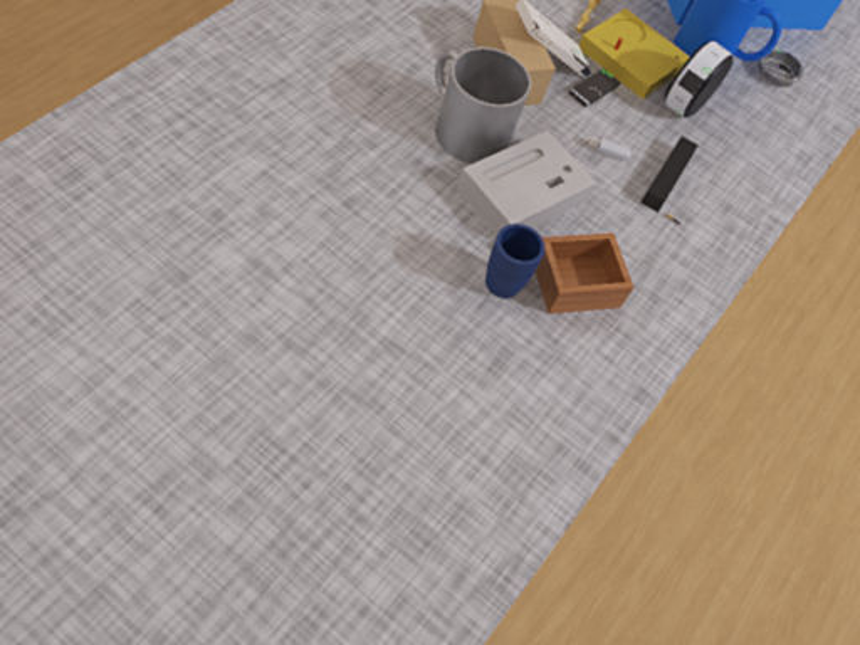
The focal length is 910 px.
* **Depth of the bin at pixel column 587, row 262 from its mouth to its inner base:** 3.0 cm
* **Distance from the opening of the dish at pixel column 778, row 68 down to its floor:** 1.2 cm
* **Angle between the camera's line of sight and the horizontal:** 57°
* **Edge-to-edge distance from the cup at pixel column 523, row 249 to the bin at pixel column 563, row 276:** 1.5 cm
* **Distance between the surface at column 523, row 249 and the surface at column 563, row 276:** 6.0 cm
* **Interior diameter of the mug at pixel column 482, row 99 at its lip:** 7.8 cm
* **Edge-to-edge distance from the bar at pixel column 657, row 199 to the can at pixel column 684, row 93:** 3.2 cm
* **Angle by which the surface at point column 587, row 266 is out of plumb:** 88°
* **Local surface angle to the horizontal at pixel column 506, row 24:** 1°
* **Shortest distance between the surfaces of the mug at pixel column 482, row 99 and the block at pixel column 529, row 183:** 1.0 cm
